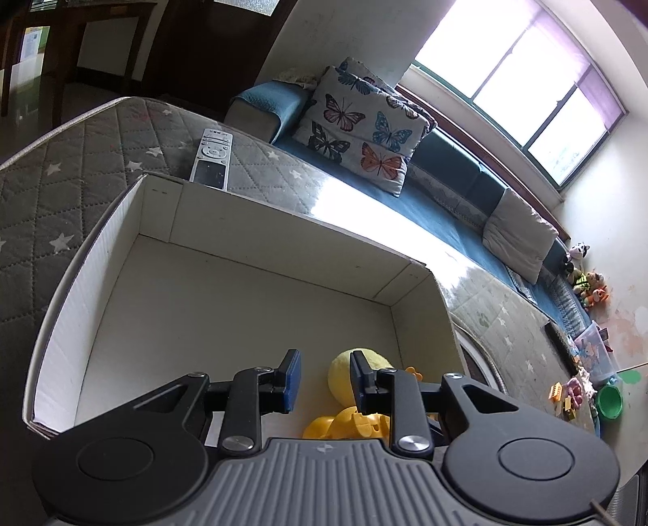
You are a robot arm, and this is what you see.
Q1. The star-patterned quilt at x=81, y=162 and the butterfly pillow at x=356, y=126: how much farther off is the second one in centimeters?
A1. 108.8

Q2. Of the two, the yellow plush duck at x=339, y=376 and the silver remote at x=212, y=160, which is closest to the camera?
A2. yellow plush duck

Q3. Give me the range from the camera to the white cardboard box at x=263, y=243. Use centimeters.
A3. 24.9

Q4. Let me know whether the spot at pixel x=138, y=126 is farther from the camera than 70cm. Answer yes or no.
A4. No

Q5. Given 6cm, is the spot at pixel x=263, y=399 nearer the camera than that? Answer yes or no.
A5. No

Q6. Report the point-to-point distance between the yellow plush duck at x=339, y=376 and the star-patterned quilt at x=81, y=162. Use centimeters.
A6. 36.5

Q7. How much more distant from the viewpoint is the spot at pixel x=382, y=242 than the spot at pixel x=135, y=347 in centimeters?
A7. 25.2

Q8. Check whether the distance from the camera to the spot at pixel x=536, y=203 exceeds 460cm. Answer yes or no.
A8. No

